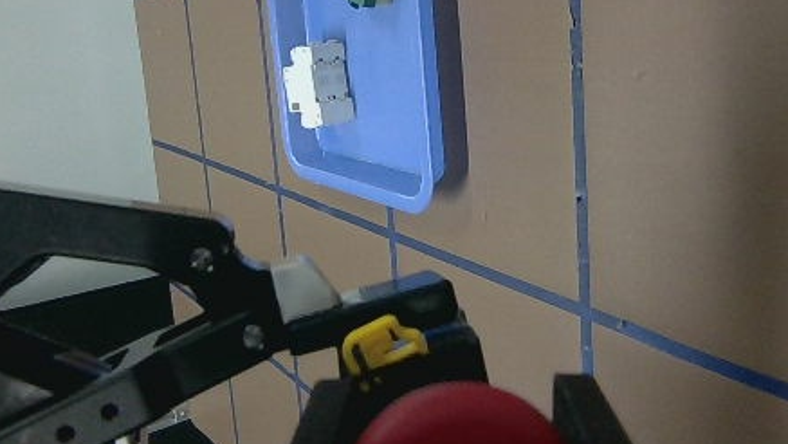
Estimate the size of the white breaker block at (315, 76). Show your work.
Actual span ≈ 7.4 cm
Edge pixels: (310, 43), (324, 125)
Apparent span = √((324 − 310)² + (125 − 43)²) = 83 px
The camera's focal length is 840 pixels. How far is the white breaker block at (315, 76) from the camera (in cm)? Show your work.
Distance from the camera = focal length × actual span / apparent span = 840 × 7.4 / 83 = 74.9 cm
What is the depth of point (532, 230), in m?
0.577
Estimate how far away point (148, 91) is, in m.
1.263
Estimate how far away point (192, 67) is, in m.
1.095
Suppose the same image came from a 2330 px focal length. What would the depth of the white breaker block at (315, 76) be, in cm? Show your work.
Distance from the camera = focal length × actual span / apparent span = 2330 × 7.4 / 83 = 207.7 cm
